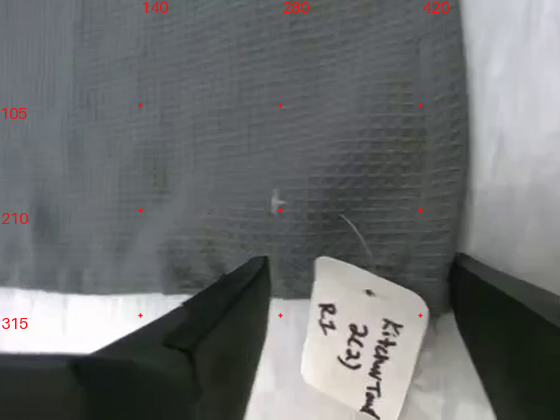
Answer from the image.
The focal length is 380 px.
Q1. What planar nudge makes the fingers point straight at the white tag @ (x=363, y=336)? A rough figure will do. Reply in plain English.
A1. Move 2 mm right and 20 mm down to align with the white tag @ (x=363, y=336).

